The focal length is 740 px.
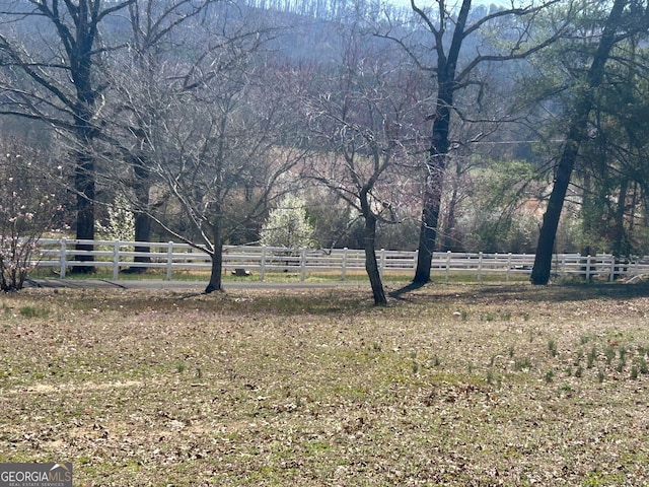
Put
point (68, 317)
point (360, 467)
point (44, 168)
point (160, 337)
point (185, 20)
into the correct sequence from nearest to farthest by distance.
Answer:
point (360, 467) → point (160, 337) → point (68, 317) → point (44, 168) → point (185, 20)

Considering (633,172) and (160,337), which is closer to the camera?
(160,337)

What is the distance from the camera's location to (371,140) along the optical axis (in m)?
17.3

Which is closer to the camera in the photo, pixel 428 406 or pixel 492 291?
pixel 428 406

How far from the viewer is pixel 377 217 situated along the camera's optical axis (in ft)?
60.5

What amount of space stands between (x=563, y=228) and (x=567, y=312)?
94.0 feet

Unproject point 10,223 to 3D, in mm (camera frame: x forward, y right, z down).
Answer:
(17812, -7520, -474)

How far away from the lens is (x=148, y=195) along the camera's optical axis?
22.5 m

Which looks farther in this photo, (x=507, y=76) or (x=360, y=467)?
(x=507, y=76)

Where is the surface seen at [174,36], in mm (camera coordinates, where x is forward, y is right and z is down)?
(26703, -5373, -7449)

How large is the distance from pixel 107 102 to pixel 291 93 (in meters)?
6.93

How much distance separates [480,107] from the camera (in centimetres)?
2503

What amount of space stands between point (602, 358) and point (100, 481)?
25.8 feet

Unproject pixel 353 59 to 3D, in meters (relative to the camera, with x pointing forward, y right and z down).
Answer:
(18.66, 0.73, -4.62)

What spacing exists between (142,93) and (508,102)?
13.6 meters

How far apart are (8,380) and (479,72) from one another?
22.6m

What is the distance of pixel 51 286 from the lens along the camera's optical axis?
67.6ft

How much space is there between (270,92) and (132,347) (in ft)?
32.2

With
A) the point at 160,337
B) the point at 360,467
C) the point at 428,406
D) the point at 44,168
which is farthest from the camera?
the point at 44,168

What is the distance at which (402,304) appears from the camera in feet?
64.2

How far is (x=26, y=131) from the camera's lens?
40656 millimetres

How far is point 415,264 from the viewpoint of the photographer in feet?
106

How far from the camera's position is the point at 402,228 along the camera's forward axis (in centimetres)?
3578
